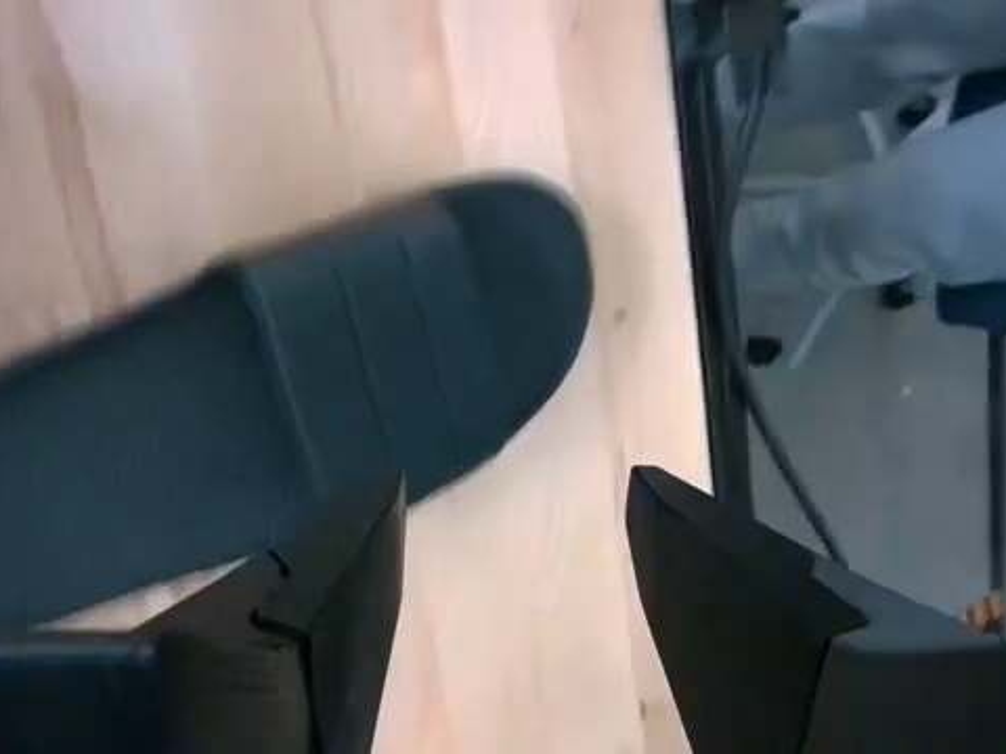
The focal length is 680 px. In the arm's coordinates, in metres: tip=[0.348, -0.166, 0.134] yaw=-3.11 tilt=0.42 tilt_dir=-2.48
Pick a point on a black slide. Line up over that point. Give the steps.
Black slide: pixel (353, 357)
Spot straight below the gripper: (394, 418)
Gap right in the picture ≈ -0.012 m
Gap up in the picture ≈ 0.018 m
Picture right, in the arm's axes = (cos(yaw), sin(yaw)) = (cos(-3.11), sin(-3.11)) = (-1.000, -0.032)
Picture up, in the arm's axes = (-sin(yaw), cos(yaw)) = (0.032, -1.000)
Move = gap right × picture right + gap up × picture up = -0.012 × (-1.000, -0.032) + 0.018 × (0.032, -1.000) = (0.013, -0.018) m
Goal = tip + move = (0.348, -0.166) + (0.013, -0.018) = (0.361, -0.184) m
Length of the move = √(0.013² + (-0.018)²) = 0.022 m
Lined up before the move (within 0.02 m)? 0.022 ≥ 0.02, so no
